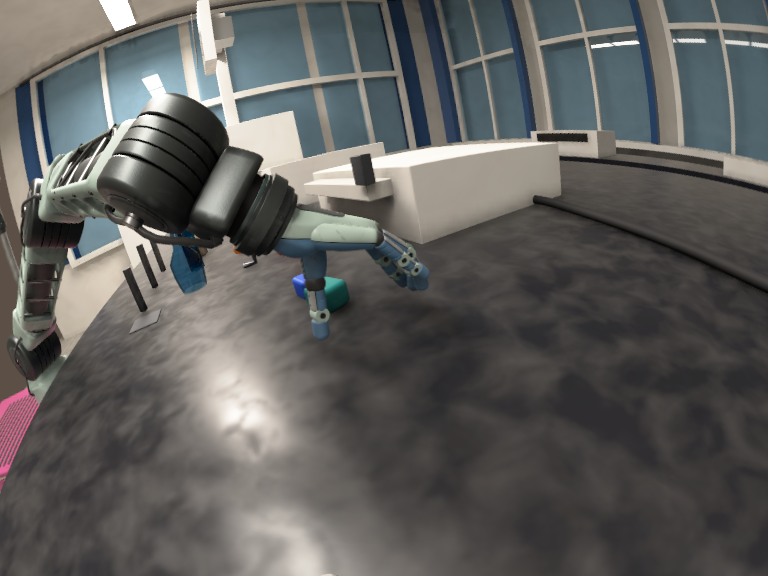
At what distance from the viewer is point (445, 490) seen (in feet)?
0.51

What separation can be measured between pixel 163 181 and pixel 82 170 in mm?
181

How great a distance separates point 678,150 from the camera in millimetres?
1847

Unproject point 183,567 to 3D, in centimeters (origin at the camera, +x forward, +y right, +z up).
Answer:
(11.3, -11.7, -16.3)

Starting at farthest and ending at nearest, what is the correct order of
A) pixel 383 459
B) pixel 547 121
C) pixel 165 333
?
pixel 547 121 > pixel 165 333 > pixel 383 459

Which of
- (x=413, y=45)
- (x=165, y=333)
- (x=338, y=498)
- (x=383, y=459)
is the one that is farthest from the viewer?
(x=413, y=45)

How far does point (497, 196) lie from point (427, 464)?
0.54m

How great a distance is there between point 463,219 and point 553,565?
52.9 cm

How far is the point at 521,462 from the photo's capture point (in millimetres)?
158

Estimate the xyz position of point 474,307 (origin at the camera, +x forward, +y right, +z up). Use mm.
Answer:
(323, 92, -20)

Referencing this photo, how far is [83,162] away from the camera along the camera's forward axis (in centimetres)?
21.7

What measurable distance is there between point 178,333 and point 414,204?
40.8 cm

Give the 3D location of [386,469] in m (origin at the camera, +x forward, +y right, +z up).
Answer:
(0.175, 0.002, -0.109)

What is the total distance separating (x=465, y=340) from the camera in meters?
0.28

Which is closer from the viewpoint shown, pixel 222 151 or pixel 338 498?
pixel 338 498

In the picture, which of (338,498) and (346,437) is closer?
(338,498)

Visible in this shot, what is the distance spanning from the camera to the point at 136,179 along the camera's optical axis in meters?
0.14

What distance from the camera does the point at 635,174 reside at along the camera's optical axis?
0.86 metres

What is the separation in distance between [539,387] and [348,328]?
0.644ft

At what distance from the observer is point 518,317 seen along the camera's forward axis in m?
0.29

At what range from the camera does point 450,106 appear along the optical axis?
4.14 meters

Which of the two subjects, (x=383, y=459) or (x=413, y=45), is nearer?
(x=383, y=459)

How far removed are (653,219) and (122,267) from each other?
4.42 m
